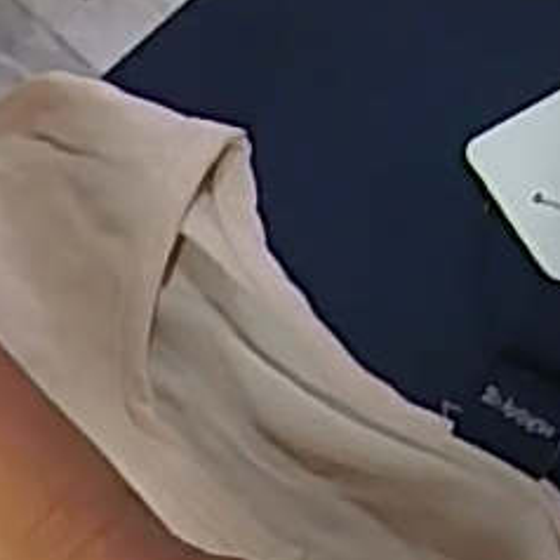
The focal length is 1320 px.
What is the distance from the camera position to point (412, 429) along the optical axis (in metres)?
0.325

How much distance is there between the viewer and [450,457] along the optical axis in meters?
0.319

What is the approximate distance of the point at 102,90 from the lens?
0.353 metres

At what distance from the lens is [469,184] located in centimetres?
35.6

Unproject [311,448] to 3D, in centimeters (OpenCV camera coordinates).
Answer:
(0.8, 4.2, 32.8)

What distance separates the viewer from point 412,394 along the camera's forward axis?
1.083 feet

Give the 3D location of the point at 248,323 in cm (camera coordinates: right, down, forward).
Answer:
(-0.8, 1.1, 33.8)

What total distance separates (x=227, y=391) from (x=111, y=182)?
6.2cm

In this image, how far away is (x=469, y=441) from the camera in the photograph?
31.9cm

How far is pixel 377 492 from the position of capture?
0.323m

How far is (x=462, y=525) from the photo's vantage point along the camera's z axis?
1.032 ft

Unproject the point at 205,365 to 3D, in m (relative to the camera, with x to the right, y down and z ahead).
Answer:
(-0.019, 0.022, 0.338)

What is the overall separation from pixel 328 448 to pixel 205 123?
0.092m

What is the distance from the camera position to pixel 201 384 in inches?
13.24

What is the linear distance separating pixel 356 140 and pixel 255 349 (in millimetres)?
70

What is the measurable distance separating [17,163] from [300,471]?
0.112 m

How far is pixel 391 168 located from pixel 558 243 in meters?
0.050

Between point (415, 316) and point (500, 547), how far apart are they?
0.210 feet

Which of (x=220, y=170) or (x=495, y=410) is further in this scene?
(x=220, y=170)

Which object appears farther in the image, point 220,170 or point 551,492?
point 220,170
